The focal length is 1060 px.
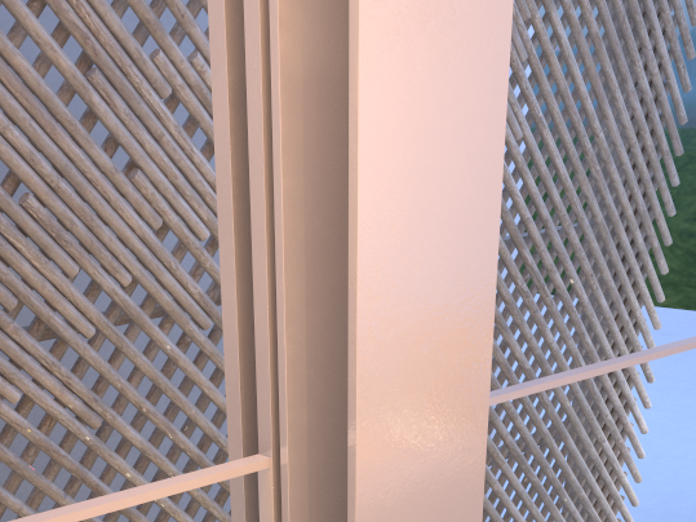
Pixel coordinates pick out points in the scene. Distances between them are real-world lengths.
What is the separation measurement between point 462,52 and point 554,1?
330 cm

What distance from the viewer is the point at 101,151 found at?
2530mm

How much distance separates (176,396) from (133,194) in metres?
0.50

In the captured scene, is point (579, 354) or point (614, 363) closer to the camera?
point (614, 363)

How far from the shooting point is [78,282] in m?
3.99

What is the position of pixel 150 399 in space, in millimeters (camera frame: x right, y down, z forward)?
(-502, 337, 2745)

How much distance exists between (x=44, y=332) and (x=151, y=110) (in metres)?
0.56

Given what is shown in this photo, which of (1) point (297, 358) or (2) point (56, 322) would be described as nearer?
(1) point (297, 358)

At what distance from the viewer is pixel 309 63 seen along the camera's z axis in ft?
2.75

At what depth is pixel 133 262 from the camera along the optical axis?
8.55ft

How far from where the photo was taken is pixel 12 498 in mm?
2353

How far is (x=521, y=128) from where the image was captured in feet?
12.6

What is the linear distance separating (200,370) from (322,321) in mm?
2046

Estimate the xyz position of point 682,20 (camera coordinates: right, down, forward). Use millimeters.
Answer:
(1205, -809, 4564)

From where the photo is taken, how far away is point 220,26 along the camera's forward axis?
862 mm

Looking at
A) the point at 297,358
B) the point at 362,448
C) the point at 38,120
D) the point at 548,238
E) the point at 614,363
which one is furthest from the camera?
the point at 548,238

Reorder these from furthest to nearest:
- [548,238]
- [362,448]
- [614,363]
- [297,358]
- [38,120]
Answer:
1. [548,238]
2. [38,120]
3. [614,363]
4. [297,358]
5. [362,448]

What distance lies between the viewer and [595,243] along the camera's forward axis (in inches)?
169

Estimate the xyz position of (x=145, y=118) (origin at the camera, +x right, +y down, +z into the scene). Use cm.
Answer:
(-47, -31, 263)

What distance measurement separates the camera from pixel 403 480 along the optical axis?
0.83 metres

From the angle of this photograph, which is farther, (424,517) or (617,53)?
(617,53)

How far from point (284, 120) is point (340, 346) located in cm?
18

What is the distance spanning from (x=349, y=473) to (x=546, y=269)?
11.0 ft
